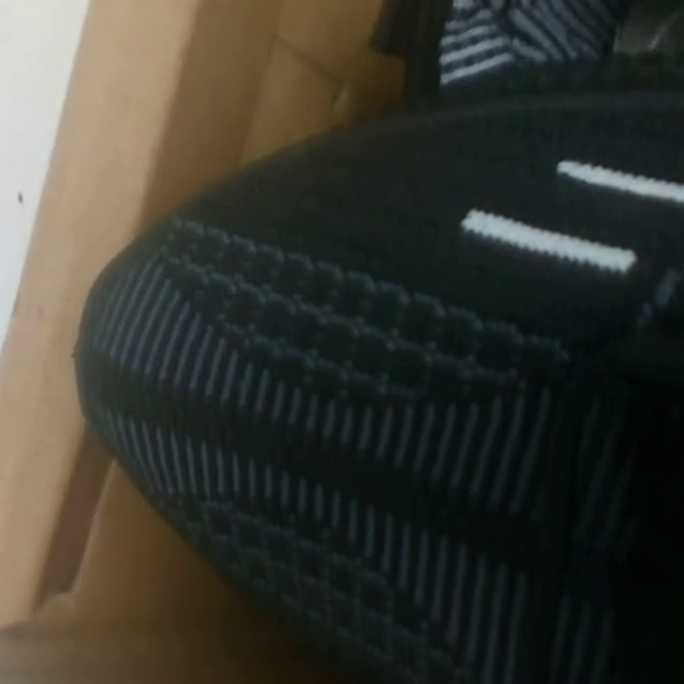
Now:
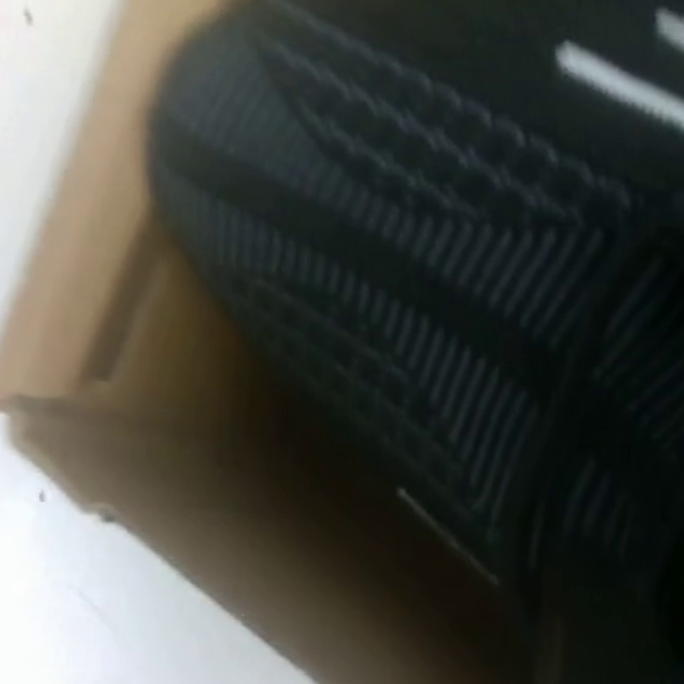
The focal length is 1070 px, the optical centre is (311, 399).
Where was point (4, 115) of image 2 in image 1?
[0, 287]
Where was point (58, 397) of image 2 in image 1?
[12, 622]
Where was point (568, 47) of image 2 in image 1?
[474, 215]
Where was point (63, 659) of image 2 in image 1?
out of view
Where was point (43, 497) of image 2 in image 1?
hidden
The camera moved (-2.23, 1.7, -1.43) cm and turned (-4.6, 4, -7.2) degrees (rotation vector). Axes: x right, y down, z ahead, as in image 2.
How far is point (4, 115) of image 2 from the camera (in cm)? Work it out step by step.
In image 1: (0, 287)
Lens distortion: small
With the camera's turn undone = (0, 287) rotated by (4.6, -4, 7.2) degrees = (-65, 151)
Shift in x = -65 - 4 = -69 px
Pixels from centre = -65 - 311 = -376 px
Depth = (focal length × move right - pixels from centre × move ahead) / shift = (1070 × (-2.23) - (-376) × (-1.43)) / (-69) = (-2386.1 - 537.68) / (-69) = -2923.78 / (-69) = 42.4 cm
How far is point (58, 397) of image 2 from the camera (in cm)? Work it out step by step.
In image 1: (12, 622)
Lens distortion: small
With the camera's turn undone = (12, 622) rotated by (4.6, -4, 7.2) degrees = (-87, 494)
Shift in x = -87 - 58 = -145 px
Pixels from centre = -87 - 311 = -398 px
Depth = (focal length × move right - pixels from centre × move ahead) / shift = (1070 × (-2.23) - (-398) × (-1.43)) / (-145) = (-2386.1 - 569.14) / (-145) = -2955.24 / (-145) = 20.4 cm
